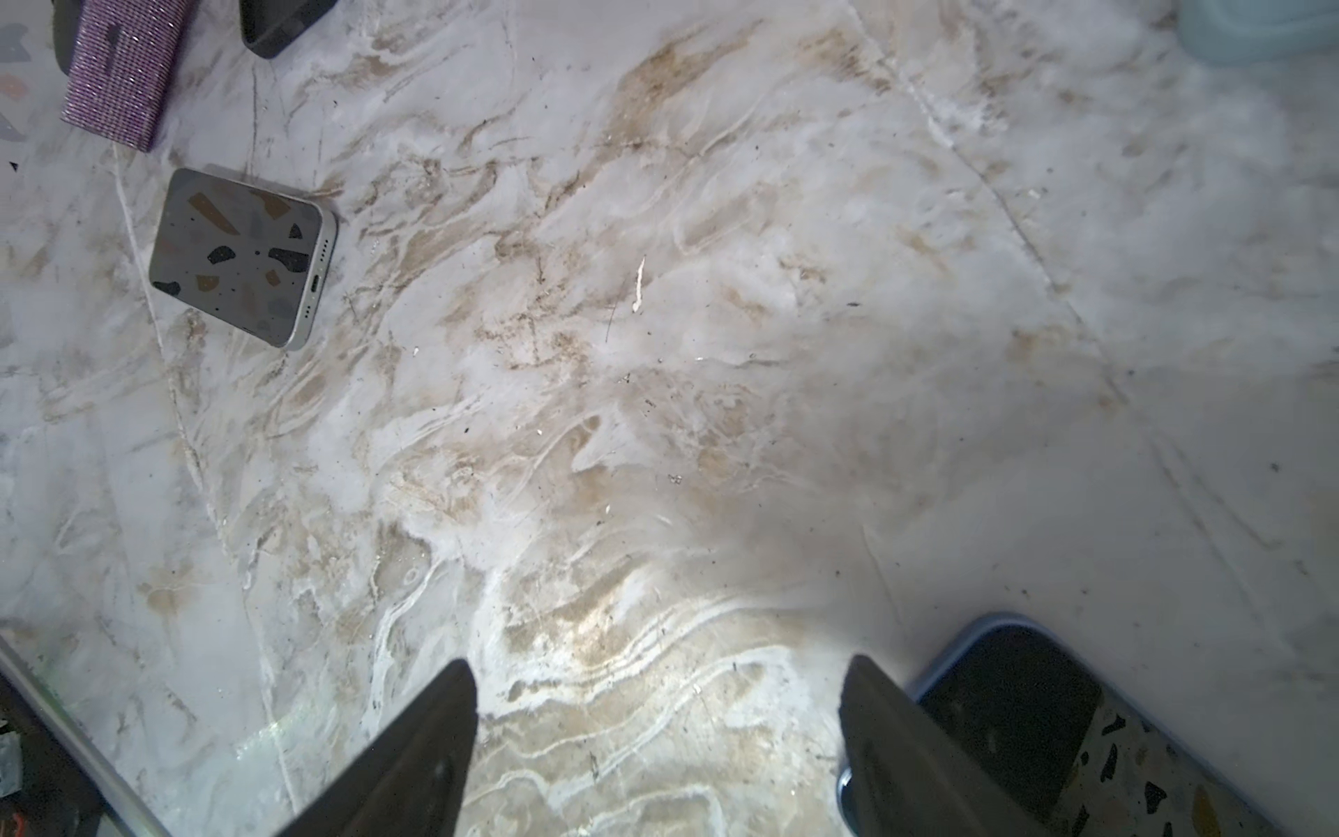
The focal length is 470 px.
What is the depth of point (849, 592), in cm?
13.8
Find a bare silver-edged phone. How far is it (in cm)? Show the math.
Position in the image: (242, 256)
Edges: (218, 318), (265, 183)
Size in the image = sqrt((265 - 218)**2 + (318 - 183)**2) = 143 px
Actual size ~ 7.3 cm
Depth = focal length * actual size / size in the image = 470 * 7.3 / 143 = 24.0 cm
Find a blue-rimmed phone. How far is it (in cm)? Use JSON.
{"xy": [1016, 716], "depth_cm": 11.3}
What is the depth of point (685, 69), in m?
0.172
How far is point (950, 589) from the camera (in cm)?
12.9
